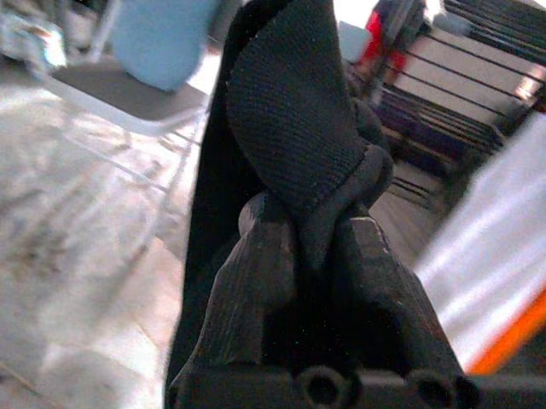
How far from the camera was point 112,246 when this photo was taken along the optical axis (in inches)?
40.12

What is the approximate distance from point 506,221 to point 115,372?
0.857 metres

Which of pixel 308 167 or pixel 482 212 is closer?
pixel 308 167

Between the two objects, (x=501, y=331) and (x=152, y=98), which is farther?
(x=152, y=98)

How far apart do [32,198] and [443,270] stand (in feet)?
3.771

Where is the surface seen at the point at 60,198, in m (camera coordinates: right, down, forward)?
(-0.677, -0.003, 1.098)

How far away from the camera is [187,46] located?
962 mm

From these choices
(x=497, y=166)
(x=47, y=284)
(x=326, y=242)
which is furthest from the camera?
(x=47, y=284)

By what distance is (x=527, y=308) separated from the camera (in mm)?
620

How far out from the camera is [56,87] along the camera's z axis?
87.0cm

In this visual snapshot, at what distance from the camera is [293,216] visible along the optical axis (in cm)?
7.2

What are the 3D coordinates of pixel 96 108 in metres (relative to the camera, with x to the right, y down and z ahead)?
(-0.435, -0.224, 0.850)

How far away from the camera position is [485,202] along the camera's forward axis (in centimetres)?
64.6

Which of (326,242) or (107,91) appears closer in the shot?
(326,242)

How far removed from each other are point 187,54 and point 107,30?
29.1 cm

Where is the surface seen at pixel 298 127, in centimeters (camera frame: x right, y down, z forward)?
(0.5, -1.6, 7.5)

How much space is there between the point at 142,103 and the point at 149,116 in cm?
6.5

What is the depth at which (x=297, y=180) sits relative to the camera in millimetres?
73

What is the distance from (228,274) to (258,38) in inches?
2.11

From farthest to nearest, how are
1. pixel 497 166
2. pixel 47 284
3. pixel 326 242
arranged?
1. pixel 47 284
2. pixel 497 166
3. pixel 326 242

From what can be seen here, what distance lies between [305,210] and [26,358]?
3.081 ft

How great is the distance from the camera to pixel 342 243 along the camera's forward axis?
67 millimetres

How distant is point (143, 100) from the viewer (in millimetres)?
921
